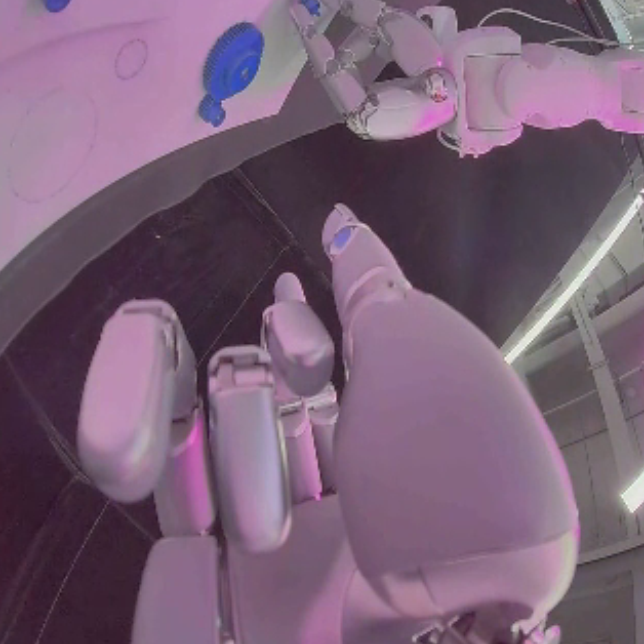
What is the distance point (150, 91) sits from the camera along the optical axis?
160 millimetres

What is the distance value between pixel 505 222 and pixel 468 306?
11.43 inches

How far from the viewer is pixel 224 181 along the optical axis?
2.374 feet

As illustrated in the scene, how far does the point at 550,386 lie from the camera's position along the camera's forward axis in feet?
6.698

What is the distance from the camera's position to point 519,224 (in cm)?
77.3

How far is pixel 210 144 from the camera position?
0.287 m

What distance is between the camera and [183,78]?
7.02 inches

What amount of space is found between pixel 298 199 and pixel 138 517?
82.1cm

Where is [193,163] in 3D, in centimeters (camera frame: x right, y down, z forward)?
(-15.0, -14.2, 28.4)

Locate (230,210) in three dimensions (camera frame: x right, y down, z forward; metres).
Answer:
(-0.259, -0.247, 0.740)

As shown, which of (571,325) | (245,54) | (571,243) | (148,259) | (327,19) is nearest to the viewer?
(245,54)

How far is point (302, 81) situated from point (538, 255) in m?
0.954

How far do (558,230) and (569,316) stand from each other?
2.101 metres

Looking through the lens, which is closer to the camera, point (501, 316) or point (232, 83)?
point (232, 83)

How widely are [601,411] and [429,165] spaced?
2368 mm

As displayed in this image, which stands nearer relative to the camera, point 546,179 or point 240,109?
point 240,109

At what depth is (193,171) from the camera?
29.7 centimetres

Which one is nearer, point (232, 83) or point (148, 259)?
point (232, 83)

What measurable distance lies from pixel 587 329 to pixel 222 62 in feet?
9.743

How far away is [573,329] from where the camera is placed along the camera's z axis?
1.983 m

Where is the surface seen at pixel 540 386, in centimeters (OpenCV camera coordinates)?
(213.8, 52.2, 215.2)

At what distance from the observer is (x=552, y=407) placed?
1955 mm

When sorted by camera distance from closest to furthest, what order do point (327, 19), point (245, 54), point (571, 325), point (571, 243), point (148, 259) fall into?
point (245, 54)
point (327, 19)
point (148, 259)
point (571, 243)
point (571, 325)
